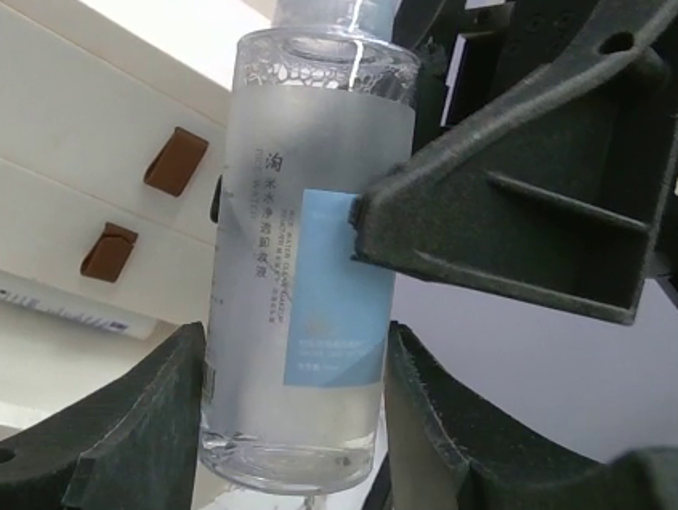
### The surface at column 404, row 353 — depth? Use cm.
12.2cm

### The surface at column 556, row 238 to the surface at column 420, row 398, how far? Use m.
0.075m

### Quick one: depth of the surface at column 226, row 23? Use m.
0.415m

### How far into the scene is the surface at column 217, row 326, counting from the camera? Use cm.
13.4cm

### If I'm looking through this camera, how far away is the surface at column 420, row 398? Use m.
0.098m

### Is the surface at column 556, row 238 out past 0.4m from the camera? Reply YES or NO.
NO

